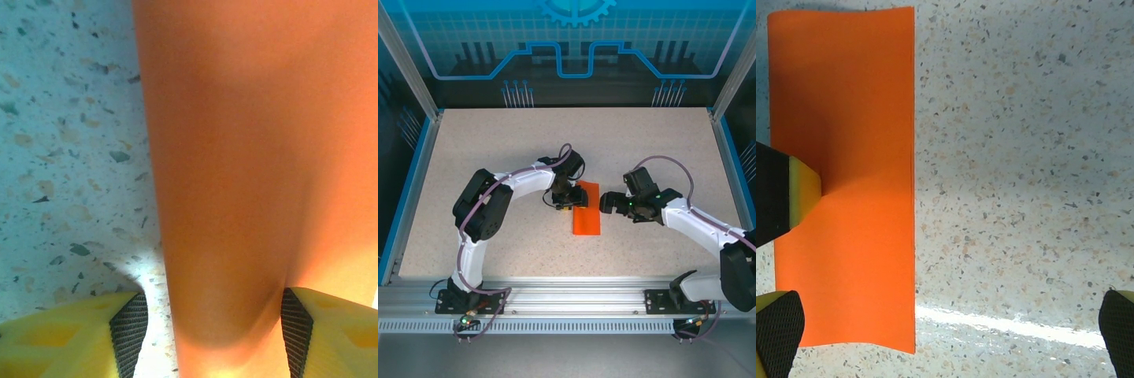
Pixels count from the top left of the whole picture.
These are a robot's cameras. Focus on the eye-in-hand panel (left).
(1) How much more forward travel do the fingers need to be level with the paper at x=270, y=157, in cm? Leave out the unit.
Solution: 0.9
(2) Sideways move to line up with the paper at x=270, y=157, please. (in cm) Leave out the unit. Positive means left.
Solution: -1.5
